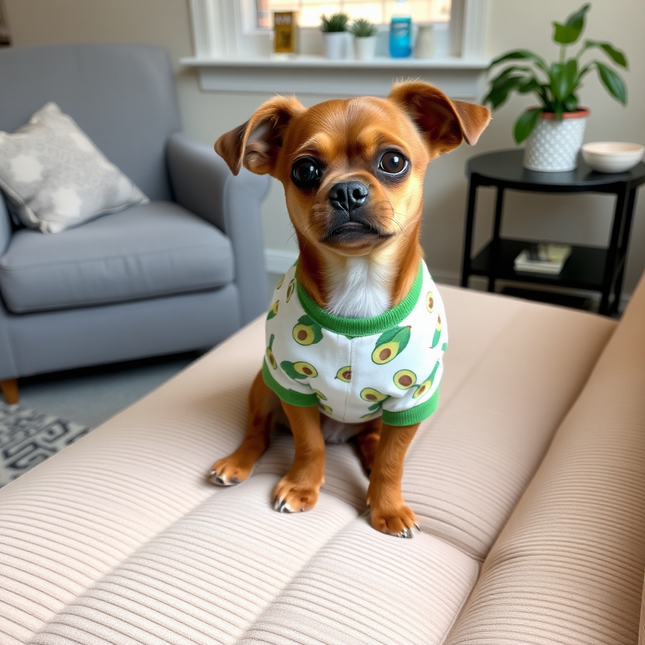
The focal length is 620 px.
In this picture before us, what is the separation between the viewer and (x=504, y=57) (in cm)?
203

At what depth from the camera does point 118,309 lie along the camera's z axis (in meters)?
1.98

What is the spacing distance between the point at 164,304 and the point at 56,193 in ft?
1.76

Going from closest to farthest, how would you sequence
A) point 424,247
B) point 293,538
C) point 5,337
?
point 293,538, point 5,337, point 424,247

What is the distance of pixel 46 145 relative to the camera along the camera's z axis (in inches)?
84.6

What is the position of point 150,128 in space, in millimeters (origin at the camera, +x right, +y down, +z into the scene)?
(-723, -813, 2600)

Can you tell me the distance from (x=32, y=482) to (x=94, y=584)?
0.91 feet

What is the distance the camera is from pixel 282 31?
9.07 ft

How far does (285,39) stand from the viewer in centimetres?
277

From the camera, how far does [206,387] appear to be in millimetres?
1321

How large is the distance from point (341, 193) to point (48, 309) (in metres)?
1.39

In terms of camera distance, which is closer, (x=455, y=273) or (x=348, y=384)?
(x=348, y=384)

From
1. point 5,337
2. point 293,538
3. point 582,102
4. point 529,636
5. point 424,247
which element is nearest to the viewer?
point 529,636

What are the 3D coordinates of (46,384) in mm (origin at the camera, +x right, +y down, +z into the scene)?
(-957, 215, 2145)

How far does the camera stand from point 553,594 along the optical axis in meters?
0.76

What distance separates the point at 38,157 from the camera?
2.10m

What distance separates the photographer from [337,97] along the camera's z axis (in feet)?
9.05

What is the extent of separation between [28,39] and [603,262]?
3157 millimetres

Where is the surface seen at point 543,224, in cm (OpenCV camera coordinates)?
(91, -40, 255)

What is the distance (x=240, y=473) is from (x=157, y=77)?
2.09 meters

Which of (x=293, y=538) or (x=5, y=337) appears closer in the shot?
(x=293, y=538)

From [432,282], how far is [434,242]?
1788 millimetres

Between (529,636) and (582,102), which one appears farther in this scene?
(582,102)
